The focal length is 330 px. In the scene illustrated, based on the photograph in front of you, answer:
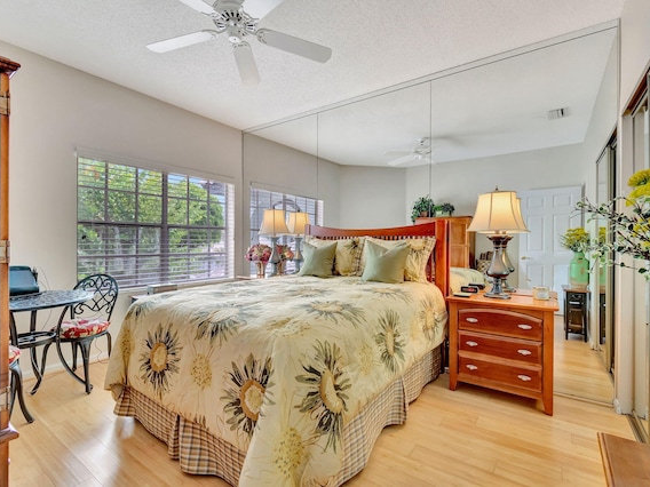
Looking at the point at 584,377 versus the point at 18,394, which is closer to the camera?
the point at 18,394

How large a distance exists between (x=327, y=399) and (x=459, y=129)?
301 centimetres

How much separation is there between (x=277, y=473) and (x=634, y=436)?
89.4 inches

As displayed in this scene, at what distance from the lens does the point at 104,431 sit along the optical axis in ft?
6.51

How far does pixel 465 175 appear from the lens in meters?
3.16

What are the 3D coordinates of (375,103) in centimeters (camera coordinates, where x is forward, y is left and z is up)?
(367, -56, 155)

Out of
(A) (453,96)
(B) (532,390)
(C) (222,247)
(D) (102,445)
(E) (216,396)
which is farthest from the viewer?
(C) (222,247)

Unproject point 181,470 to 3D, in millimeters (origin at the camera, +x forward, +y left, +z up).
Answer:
(1659, 735, -1159)

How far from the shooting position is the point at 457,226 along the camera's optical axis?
315 centimetres

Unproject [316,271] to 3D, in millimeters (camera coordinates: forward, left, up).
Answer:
(3269, 89, -276)

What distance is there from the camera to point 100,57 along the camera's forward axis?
291 cm

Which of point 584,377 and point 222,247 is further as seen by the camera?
point 222,247

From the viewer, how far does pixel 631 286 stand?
2166mm

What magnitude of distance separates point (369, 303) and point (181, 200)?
3.03 m

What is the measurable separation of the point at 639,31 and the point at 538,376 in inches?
86.9

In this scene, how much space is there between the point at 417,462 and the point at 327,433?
729mm

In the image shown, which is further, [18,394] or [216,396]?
[18,394]

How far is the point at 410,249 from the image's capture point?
294cm

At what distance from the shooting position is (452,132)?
11.2 ft

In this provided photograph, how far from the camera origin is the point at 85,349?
2.53 m

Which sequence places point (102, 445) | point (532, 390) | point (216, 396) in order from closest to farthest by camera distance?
point (216, 396), point (102, 445), point (532, 390)

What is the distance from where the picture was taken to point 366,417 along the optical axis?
1.78 meters

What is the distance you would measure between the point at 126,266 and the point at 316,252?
2103 mm
